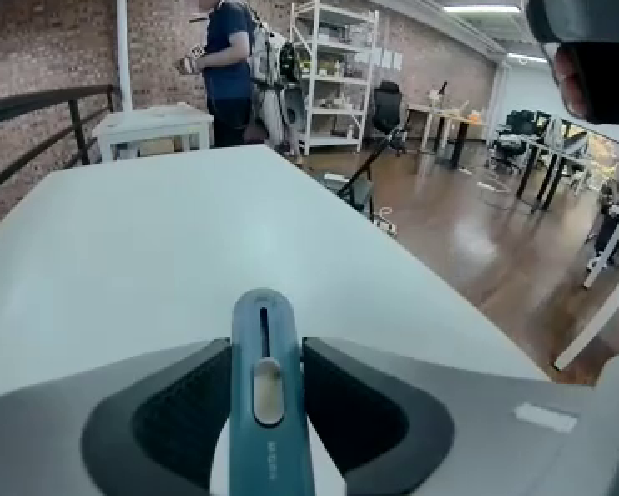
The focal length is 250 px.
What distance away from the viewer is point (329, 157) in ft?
10.290

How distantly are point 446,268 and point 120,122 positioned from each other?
208.4 cm

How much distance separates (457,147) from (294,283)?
4.370m

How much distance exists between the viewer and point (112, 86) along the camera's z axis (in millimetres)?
1820

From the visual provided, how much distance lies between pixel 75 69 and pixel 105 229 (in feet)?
10.095

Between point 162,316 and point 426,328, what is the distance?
241 millimetres

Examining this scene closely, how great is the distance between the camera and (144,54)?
1.869 meters

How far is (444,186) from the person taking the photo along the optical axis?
9.294 feet

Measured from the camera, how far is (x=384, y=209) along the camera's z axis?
211.0 centimetres

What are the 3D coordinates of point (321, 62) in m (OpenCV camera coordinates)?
(0.210, -2.236, 2.615)

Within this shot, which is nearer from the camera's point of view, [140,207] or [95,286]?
[95,286]

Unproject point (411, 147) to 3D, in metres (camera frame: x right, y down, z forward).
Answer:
(1.867, -1.751, 4.247)

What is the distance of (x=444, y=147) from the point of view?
14.048 feet

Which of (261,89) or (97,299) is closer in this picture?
(97,299)

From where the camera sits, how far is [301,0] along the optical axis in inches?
93.44

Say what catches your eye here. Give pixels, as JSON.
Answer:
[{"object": "teal utility knife", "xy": [264, 423]}]

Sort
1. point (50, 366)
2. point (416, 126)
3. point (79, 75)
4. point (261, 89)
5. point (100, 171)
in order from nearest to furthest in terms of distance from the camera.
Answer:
point (50, 366) → point (100, 171) → point (261, 89) → point (79, 75) → point (416, 126)

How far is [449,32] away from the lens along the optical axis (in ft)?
12.218
